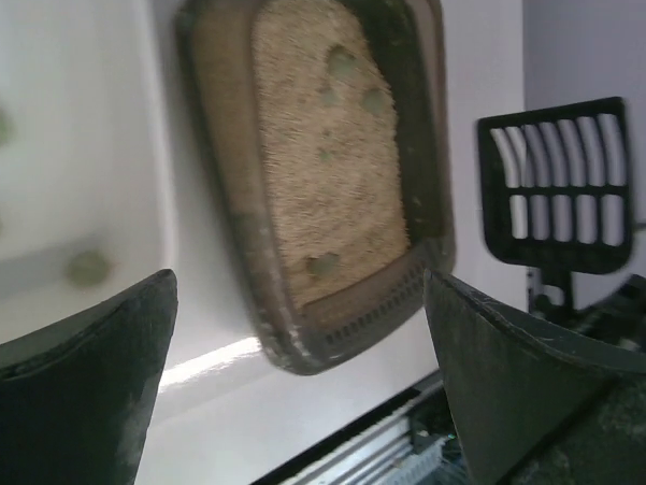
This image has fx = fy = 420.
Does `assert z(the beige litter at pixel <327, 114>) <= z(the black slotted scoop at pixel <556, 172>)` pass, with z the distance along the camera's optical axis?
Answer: No
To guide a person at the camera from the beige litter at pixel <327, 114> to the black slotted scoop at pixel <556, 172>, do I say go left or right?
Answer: Right
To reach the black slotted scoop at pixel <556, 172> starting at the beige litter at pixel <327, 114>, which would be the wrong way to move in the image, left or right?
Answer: Left
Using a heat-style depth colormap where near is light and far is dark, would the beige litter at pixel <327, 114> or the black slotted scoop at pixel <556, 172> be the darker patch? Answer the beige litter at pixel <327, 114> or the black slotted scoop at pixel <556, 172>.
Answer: The beige litter
